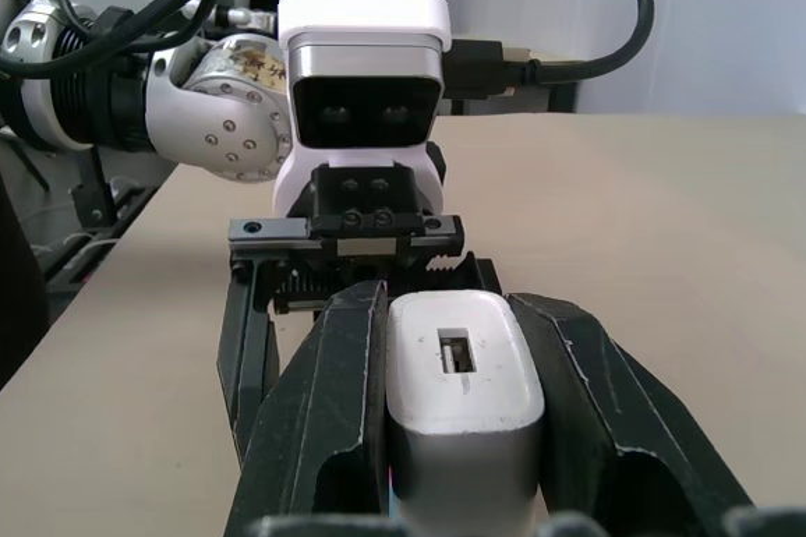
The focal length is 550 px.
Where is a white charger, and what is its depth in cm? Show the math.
Location: (463, 392)
Edges: (391, 430), (538, 426)
Apparent size = sqrt((538 - 391)^2 + (430 - 426)^2) = 147 px
Real size ≈ 1.9 cm
Depth = focal length * real size / apparent size = 550 * 1.9 / 147 = 7.1 cm
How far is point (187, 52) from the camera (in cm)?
24.5
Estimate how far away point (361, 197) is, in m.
0.18
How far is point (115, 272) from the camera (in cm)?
32.5
